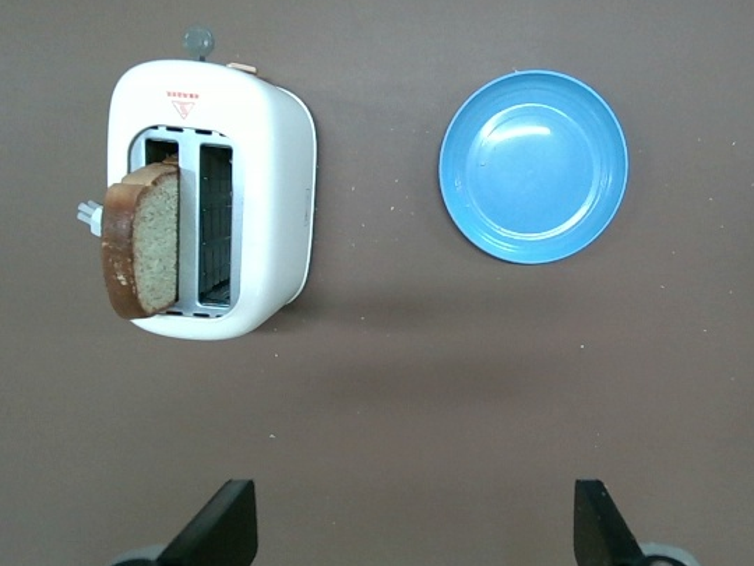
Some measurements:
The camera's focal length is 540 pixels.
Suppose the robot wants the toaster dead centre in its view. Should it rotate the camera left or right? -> left
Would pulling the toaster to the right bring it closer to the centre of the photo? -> yes
